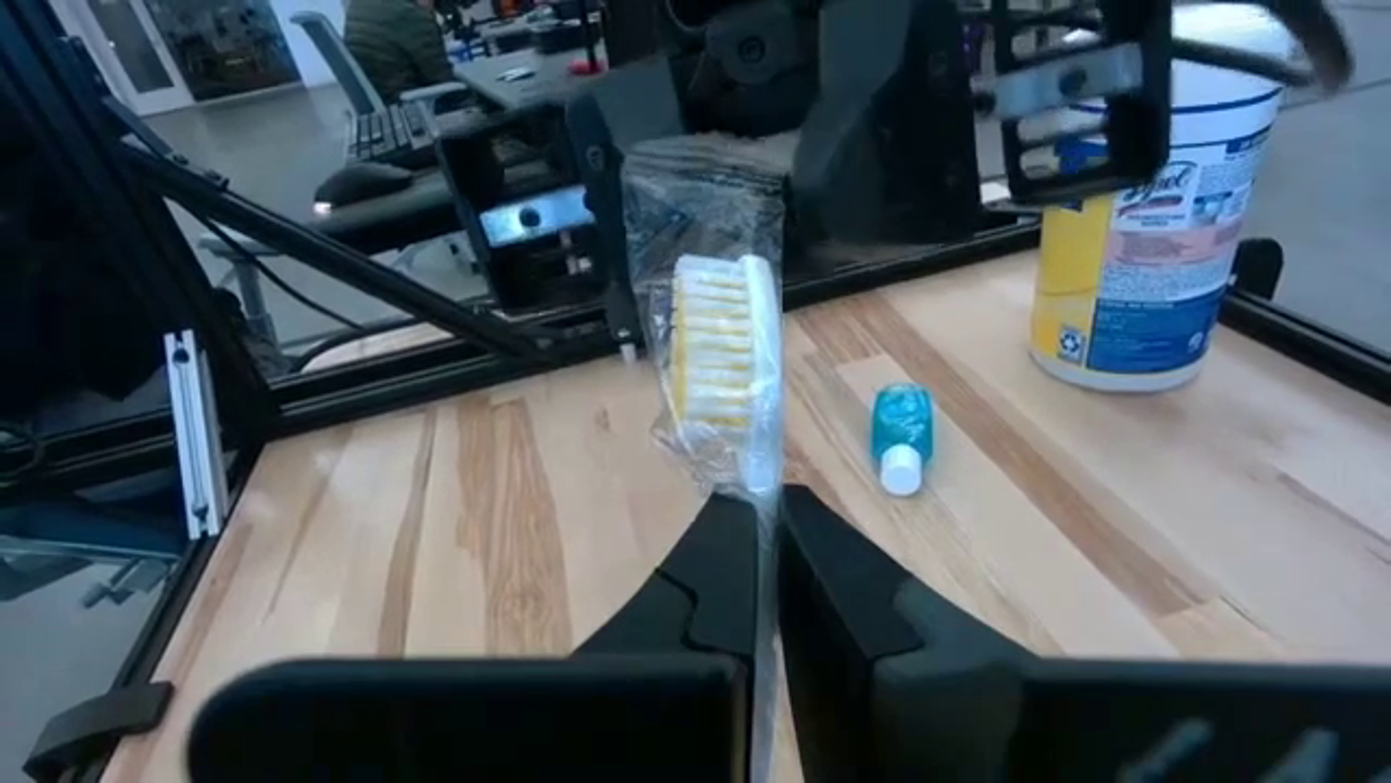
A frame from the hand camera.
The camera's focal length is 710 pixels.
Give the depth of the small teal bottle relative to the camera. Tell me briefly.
Roughly 431 millimeters from the viewpoint.
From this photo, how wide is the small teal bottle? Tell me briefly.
Best guess: 35 millimeters.
